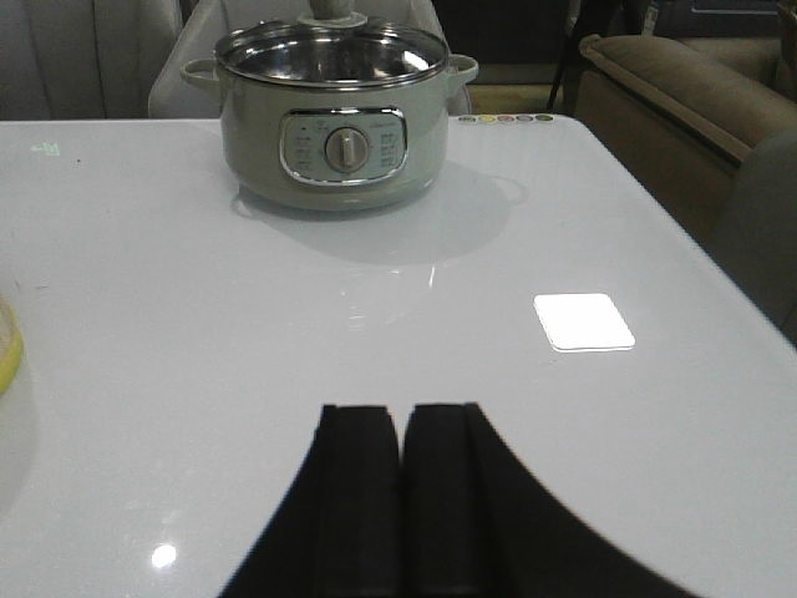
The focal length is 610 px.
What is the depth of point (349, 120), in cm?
55.4
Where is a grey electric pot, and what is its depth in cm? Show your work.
Pixel: (336, 123)
Endpoints: (328, 27), (333, 209)
Apparent size = √((333 - 328)² + (209 - 27)²) = 182 px
Actual size ≈ 18.0 cm
Distance = focal length × actual size / apparent size = 610 × 18.0 / 182 = 60.3 cm
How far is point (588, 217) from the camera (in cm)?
65.4
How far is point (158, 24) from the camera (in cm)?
124.6
